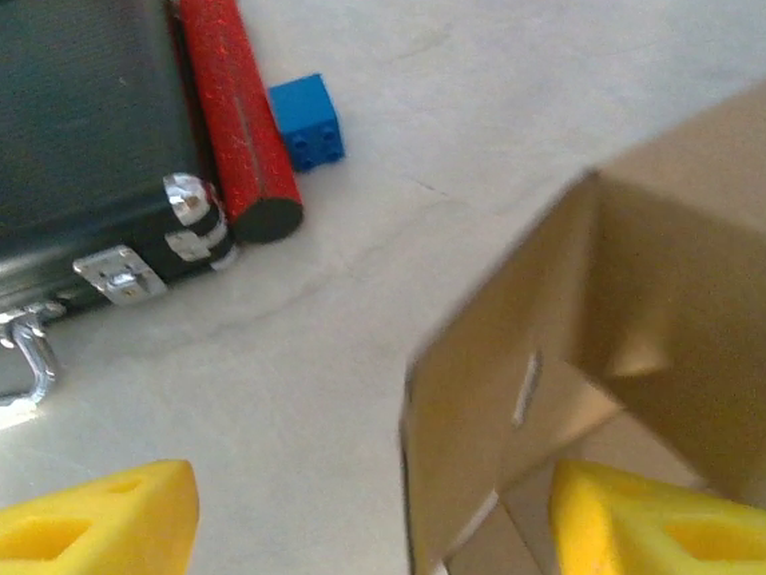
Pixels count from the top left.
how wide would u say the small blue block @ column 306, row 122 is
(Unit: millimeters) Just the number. 31
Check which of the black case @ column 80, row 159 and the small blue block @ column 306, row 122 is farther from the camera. small blue block
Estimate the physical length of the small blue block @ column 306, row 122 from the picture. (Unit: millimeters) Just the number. 49
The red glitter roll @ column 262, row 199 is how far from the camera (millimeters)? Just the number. 253
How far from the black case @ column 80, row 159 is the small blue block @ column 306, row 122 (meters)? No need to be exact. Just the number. 0.11
